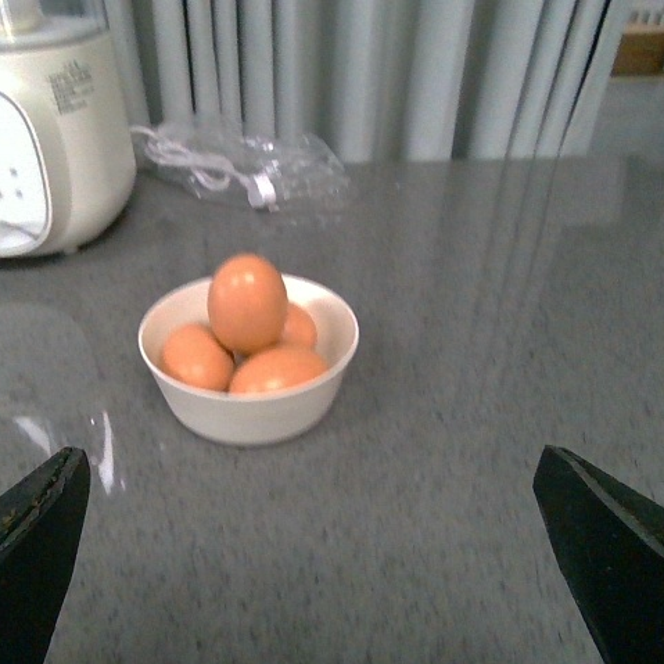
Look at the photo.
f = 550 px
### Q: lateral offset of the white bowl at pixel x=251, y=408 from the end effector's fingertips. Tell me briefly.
0.010 m to the left, more or less.

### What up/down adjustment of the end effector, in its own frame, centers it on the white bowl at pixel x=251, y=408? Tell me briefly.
Shift 0.089 m down.

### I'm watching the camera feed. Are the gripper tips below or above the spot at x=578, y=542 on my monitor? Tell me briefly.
In the image, the gripper tips are above the spot at x=578, y=542.

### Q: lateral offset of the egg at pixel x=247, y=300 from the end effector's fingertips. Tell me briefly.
0.012 m to the left, more or less.

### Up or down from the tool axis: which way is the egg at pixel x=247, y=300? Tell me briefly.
Go down.

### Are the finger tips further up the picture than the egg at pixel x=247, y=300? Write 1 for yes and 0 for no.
0.

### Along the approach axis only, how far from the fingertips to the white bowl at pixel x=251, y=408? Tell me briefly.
0.135 m in the pointing direction.

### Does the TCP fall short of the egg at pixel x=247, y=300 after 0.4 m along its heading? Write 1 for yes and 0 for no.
0

